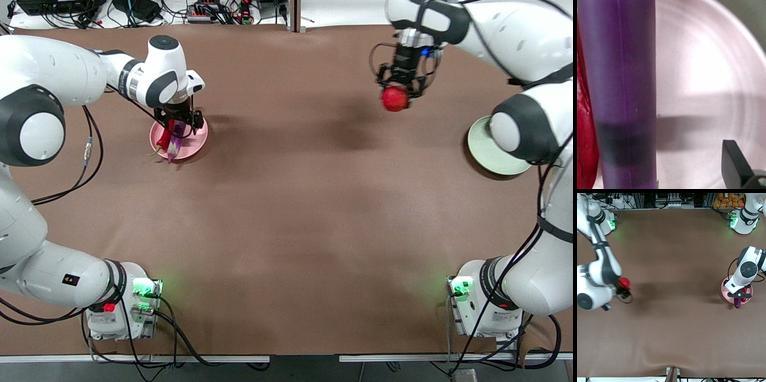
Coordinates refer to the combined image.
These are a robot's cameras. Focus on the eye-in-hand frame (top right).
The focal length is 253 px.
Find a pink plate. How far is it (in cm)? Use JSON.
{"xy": [715, 82], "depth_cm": 17.5}
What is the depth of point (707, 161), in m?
0.192
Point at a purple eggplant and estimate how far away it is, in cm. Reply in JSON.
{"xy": [617, 63], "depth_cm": 12.3}
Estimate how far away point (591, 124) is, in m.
0.168
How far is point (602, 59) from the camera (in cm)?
12.3
